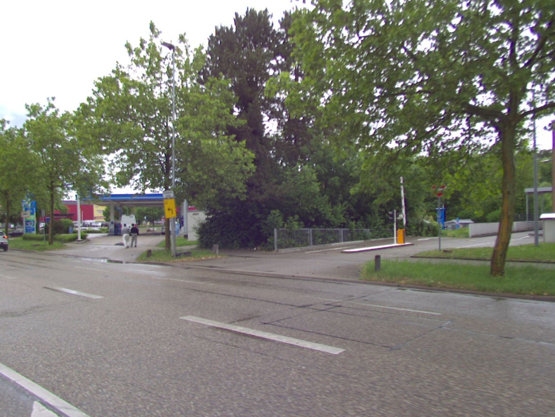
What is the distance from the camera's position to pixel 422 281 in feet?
38.7

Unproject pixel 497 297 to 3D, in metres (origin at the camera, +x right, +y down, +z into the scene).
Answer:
(5.18, 2.08, 10.57)

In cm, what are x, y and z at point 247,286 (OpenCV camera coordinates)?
(-86, 210, 1155)

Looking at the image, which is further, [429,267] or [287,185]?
[287,185]

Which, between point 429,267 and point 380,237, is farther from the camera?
point 380,237

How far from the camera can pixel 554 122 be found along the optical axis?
45.8 ft

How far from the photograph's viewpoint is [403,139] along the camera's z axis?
16844 mm

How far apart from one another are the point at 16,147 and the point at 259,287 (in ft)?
82.0

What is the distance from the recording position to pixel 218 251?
69.2ft

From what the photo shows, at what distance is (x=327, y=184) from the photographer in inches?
1087

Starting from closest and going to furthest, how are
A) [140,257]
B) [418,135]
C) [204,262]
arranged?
[418,135], [204,262], [140,257]

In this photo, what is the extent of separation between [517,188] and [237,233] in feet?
51.6

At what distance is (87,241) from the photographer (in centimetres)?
4067

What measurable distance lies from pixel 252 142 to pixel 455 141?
41.4 ft

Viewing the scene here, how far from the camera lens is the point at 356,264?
642 inches

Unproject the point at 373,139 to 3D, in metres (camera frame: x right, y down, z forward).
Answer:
(2.98, -2.09, 13.63)

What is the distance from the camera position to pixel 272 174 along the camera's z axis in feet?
91.4

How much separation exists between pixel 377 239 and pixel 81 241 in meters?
28.0

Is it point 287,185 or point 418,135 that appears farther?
point 287,185

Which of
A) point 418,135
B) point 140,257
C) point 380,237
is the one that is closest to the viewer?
point 418,135

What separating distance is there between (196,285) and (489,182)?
11058 millimetres

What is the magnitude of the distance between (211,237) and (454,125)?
15.2 metres

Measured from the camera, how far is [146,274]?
14712 millimetres
